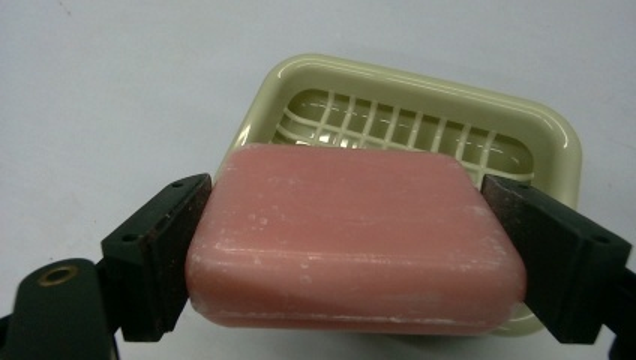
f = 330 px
### Who is nearer to the camera, the surface at (x=123, y=245) or the surface at (x=30, y=249)?
surface at (x=123, y=245)

### What is the depth value of the surface at (x=356, y=335)? Give it in inches. Number only.
5.0

### is the surface at (x=87, y=93) more distant from the lens than the surface at (x=369, y=129)
Yes

### Measure the surface at (x=30, y=249) to the surface at (x=356, y=335), straight line. Give it in inches. Number only.
6.2

### The surface at (x=462, y=150) vs the surface at (x=237, y=225), which is nearer the lens?
surface at (x=237, y=225)

### Quick check: how far is the surface at (x=123, y=245) from the surface at (x=369, y=129)? Give it in inches. Number only.
4.1

